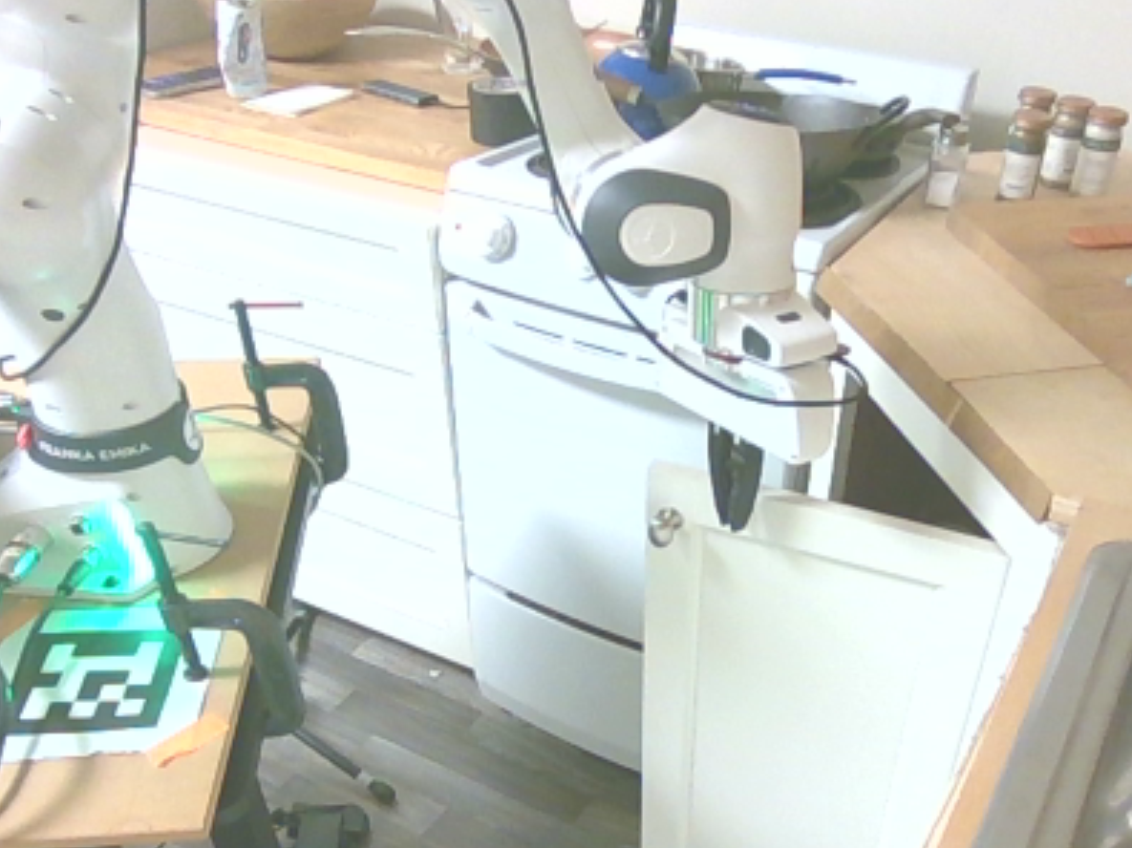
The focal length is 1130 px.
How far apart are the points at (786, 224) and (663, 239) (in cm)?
10.2
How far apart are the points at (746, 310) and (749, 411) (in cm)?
8.5
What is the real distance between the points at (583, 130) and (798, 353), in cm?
24.8
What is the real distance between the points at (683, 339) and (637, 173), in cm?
18.6
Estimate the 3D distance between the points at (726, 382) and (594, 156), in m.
0.20
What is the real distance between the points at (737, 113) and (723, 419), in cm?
24.5
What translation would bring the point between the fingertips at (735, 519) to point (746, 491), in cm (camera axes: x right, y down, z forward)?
0.9, -2.4, -2.7
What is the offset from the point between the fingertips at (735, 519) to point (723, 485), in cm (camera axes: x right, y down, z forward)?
-1.1, -2.9, -2.1
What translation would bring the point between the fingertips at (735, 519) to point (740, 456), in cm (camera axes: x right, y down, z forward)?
0.2, -5.1, -5.4
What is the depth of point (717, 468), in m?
0.99
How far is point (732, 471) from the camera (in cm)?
97.8
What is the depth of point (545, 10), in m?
0.81
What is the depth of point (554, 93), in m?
0.86
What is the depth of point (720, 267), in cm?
85.0
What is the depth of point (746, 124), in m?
0.82
